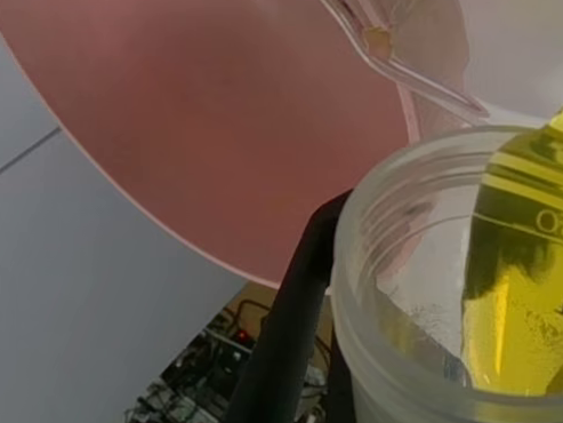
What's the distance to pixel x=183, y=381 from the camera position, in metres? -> 2.540 metres or so.
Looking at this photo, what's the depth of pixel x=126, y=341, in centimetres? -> Its depth is about 64.3 centimetres.
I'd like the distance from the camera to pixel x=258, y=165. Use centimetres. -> 25.5 centimetres, roughly.
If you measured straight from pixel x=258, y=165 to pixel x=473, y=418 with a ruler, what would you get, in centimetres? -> Straight line: 19.1 centimetres.
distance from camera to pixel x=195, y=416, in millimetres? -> Close to 2430 millimetres.
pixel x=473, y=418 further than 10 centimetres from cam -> Nope.
